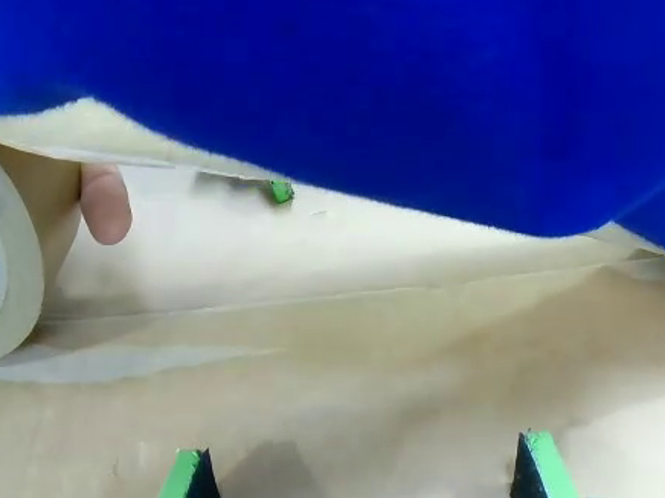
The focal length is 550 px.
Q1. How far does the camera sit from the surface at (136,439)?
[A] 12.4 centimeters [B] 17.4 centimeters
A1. [B] 17.4 centimeters

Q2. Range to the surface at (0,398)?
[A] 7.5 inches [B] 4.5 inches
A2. [A] 7.5 inches

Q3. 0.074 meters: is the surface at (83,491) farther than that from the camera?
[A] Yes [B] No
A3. [A] Yes

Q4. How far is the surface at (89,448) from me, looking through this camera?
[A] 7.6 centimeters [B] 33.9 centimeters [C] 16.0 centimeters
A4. [C] 16.0 centimeters

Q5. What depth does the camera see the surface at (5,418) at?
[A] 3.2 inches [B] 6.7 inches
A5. [B] 6.7 inches

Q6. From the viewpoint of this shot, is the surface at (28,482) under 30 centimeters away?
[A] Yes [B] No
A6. [A] Yes

